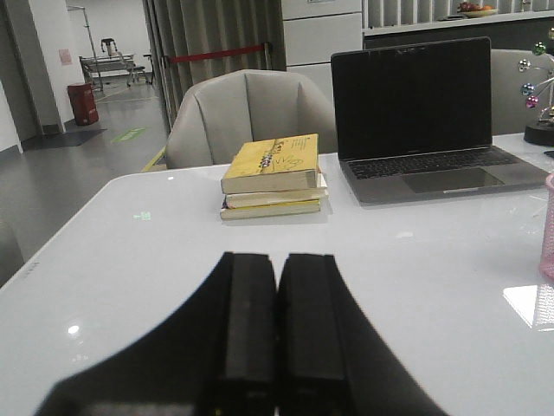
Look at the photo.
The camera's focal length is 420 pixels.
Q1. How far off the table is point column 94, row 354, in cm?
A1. 0.0 cm

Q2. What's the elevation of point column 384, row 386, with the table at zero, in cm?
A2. 20.8 cm

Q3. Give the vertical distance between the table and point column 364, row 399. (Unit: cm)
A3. 20.9 cm

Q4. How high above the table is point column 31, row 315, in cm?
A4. 0.0 cm

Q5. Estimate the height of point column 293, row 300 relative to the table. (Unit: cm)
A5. 20.8 cm

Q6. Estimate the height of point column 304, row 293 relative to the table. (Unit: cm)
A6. 20.8 cm

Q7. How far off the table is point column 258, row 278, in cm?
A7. 20.8 cm

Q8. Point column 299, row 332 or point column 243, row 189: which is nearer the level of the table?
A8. point column 243, row 189

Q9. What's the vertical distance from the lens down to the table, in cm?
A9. 26.3 cm

